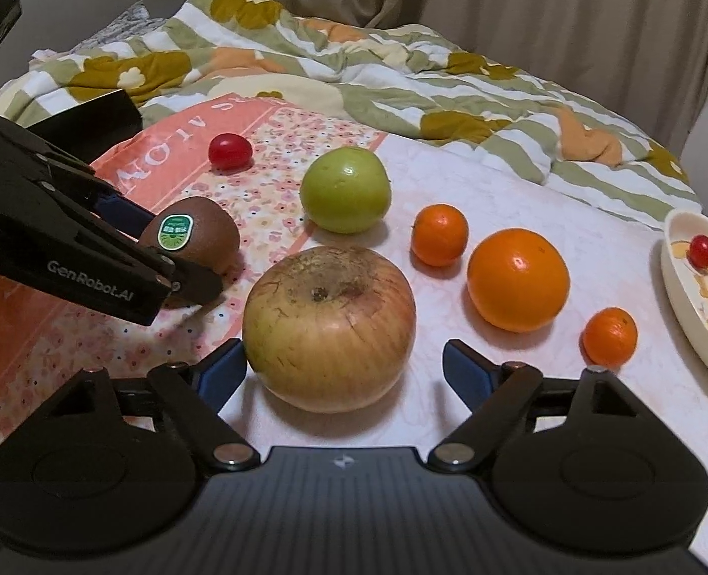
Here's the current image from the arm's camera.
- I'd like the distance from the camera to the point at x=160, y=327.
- Roughly 18.7 cm.
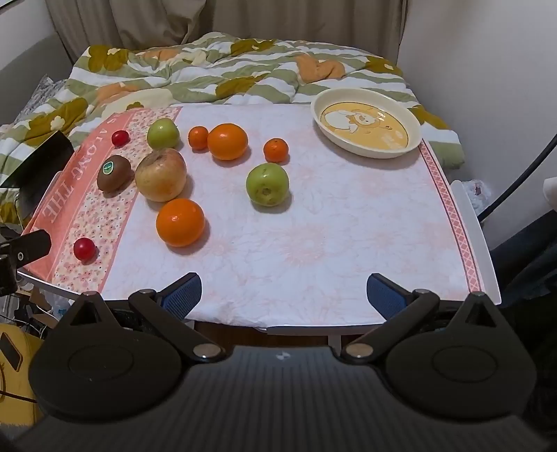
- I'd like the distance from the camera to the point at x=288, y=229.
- Roughly 31.5 cm.
